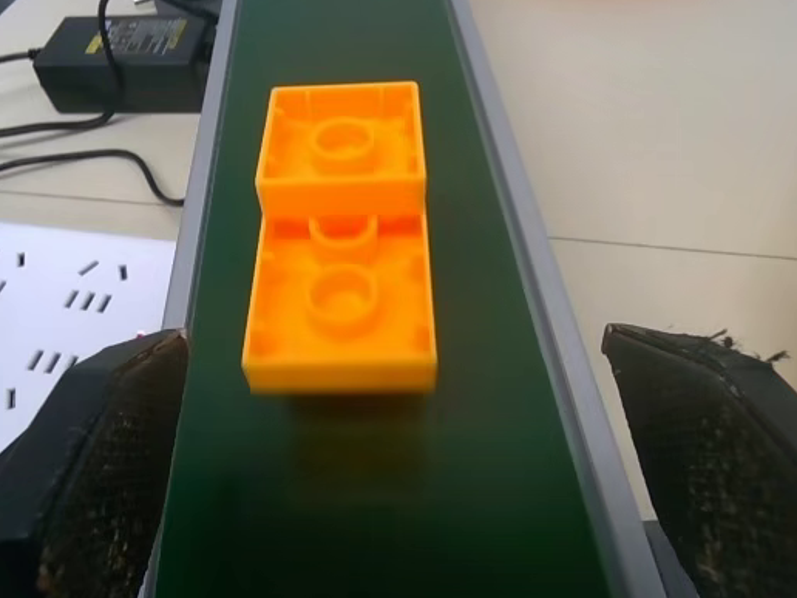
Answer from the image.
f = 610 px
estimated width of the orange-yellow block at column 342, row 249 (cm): 3.4
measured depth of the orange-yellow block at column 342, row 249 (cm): 12.0
